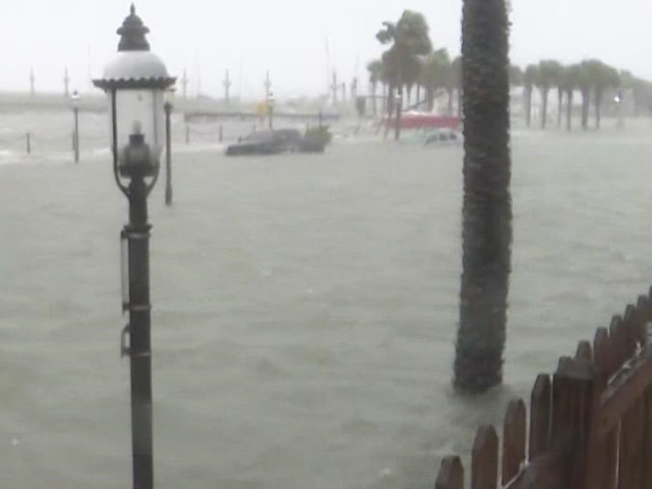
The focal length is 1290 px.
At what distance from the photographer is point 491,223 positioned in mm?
9473

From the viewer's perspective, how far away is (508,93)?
9216 millimetres

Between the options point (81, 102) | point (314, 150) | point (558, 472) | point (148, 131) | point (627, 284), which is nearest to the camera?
point (558, 472)

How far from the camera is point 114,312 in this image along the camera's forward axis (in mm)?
14040

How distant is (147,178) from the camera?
617 centimetres

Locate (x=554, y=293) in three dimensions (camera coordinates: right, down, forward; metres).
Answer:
(2.84, 0.62, 16.53)

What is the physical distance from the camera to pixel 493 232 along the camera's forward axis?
9512 mm

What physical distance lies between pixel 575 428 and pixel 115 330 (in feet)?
32.4

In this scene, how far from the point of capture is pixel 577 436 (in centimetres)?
352

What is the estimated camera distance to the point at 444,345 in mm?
12524

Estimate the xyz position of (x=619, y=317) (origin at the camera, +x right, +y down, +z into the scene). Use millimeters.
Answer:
(946, 240, 4303)

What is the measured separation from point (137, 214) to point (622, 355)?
275 cm

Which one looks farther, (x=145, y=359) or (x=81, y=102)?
(x=81, y=102)

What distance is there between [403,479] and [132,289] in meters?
2.62

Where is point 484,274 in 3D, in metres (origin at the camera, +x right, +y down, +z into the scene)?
(1.14, 0.22, 9.53)

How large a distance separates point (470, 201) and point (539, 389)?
6.03m

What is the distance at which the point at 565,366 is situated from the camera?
3500 mm

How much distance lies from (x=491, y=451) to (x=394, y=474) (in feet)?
16.9

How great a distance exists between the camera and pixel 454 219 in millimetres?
27669

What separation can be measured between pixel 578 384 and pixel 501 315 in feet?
20.9

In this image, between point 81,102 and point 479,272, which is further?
point 81,102

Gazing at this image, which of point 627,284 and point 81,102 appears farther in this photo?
point 81,102

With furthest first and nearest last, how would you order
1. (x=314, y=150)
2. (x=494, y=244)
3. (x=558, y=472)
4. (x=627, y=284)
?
(x=314, y=150), (x=627, y=284), (x=494, y=244), (x=558, y=472)
